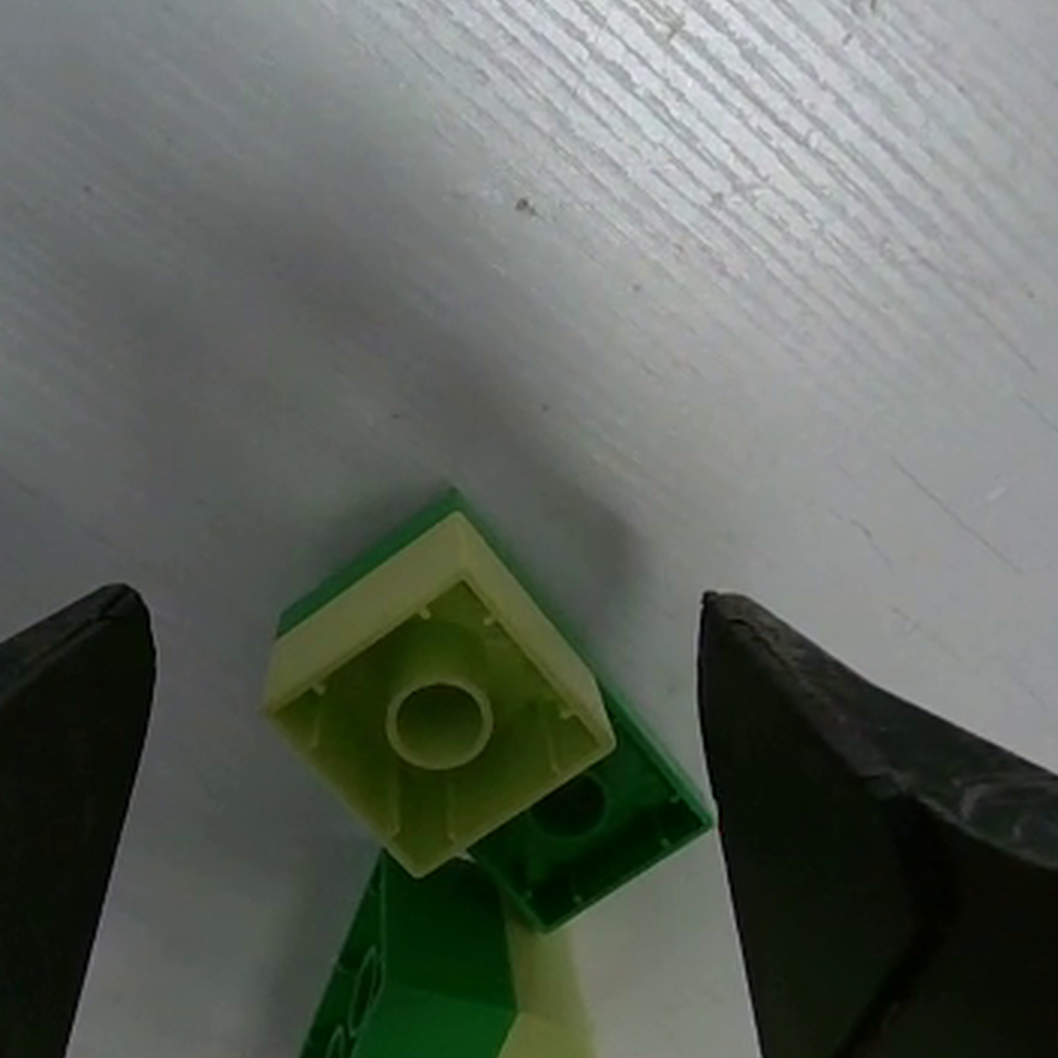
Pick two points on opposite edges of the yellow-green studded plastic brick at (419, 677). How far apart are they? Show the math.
Physical size ≈ 3.6 cm
Endpoints: (352, 579), (513, 815)
Apparent size = √((513 - 352)² + (815 - 579)²) = 286 px
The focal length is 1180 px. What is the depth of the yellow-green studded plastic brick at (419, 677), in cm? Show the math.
Distance from the camera = focal length × physical size / apparent size = 1180 × 3.6 / 286 = 14.9 cm
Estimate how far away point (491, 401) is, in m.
0.166
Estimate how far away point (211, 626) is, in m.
0.174
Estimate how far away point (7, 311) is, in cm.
15.8
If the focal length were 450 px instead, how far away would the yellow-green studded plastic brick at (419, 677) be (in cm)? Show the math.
Distance from the camera = focal length × physical size / apparent size = 450 × 3.6 / 286 = 5.7 cm
